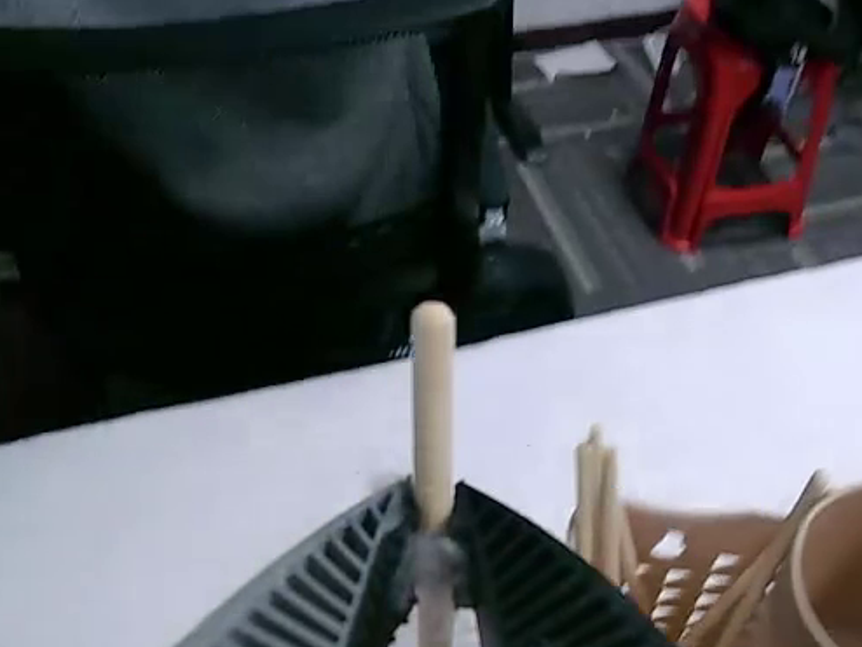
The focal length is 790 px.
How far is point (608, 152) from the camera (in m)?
1.979
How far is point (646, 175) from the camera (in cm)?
186.8
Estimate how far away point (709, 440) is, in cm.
48.8
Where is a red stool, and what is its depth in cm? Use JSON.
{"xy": [728, 70], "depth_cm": 143.8}
